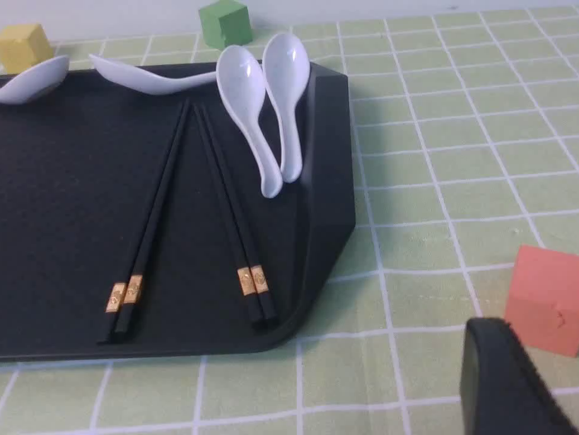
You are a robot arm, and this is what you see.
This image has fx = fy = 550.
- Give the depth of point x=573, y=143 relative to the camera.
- roughly 37.5cm
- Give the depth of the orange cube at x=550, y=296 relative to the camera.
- roughly 24.3cm
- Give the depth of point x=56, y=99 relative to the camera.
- roughly 50.5cm
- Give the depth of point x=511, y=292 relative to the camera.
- roughly 24.9cm
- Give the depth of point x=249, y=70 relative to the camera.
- roughly 45.8cm
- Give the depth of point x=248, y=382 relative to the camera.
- roughly 26.9cm
